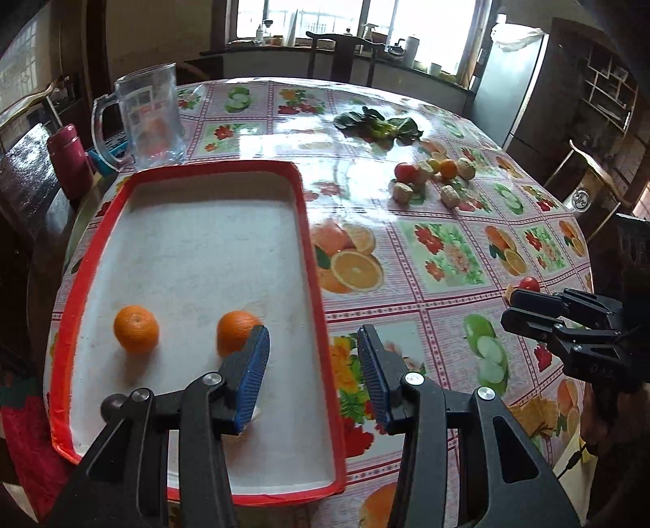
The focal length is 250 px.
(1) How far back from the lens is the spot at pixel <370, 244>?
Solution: Its depth is about 0.242 meters.
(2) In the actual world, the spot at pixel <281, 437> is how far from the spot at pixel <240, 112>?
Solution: approx 0.474 meters
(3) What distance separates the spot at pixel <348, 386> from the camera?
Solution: Approximately 0.160 meters.
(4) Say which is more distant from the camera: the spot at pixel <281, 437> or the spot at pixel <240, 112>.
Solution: The spot at pixel <240, 112>, by depth.
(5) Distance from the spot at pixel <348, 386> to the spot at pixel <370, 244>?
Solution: Roughly 0.138 meters.
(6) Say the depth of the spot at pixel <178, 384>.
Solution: 0.142 meters.
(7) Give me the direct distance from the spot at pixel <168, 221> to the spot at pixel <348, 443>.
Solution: 0.257 meters
